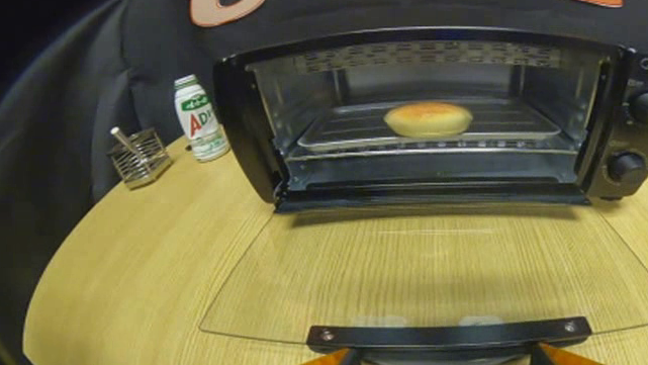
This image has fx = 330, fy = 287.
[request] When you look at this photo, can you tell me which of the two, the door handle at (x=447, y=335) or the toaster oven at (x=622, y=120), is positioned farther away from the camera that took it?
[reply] toaster oven
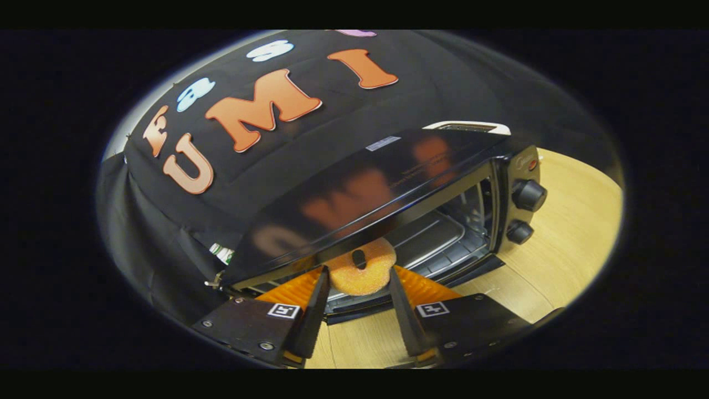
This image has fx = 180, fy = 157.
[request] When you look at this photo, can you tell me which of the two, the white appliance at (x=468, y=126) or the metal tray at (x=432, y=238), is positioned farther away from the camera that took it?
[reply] white appliance
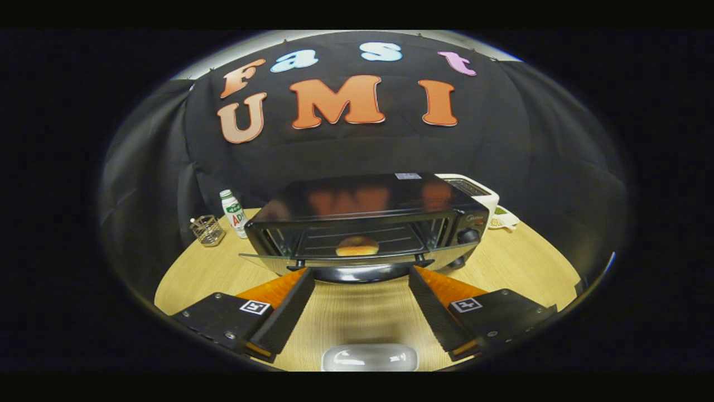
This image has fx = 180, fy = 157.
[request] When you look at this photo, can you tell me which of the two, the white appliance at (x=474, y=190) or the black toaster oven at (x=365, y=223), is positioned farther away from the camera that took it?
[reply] white appliance
